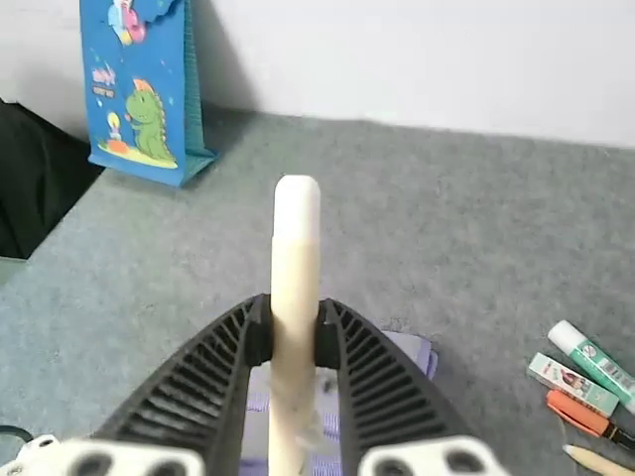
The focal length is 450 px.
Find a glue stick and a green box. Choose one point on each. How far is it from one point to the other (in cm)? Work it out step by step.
Glue stick: at (591, 362), depth ≈ 33.1 cm
Green box: at (568, 382), depth ≈ 32.9 cm
Difference across the image ≈ 2.3 cm
Depth difference = 33.1 − 32.9 = 0.2 cm
Straight-line distance = √(difference across the image² + depth difference²) = √(2.3² + 0.2²) = 2.3 cm
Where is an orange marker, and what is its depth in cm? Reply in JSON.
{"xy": [585, 416], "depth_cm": 31.7}
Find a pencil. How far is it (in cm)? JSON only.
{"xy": [600, 459], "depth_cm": 30.5}
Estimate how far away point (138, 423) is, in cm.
7.9
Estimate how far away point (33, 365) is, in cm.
51.0
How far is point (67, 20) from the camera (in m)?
0.80
